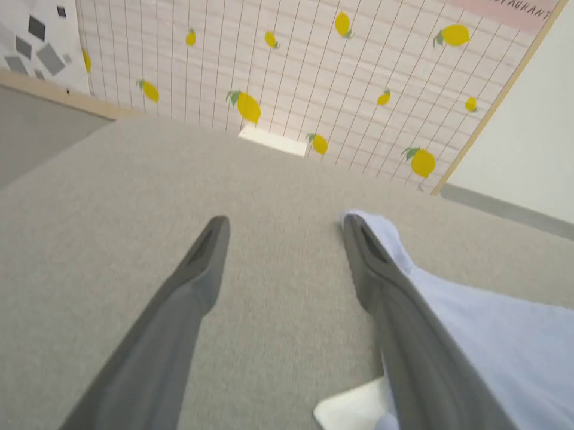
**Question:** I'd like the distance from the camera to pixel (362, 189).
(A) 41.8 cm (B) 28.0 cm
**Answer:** A

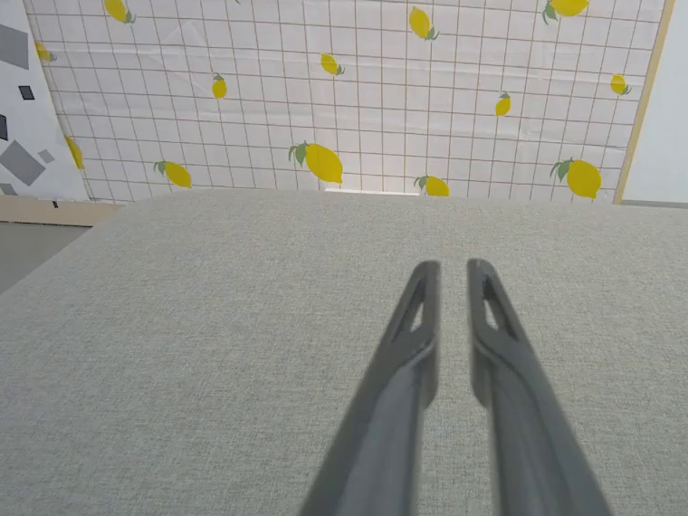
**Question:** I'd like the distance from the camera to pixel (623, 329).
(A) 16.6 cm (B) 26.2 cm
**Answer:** B

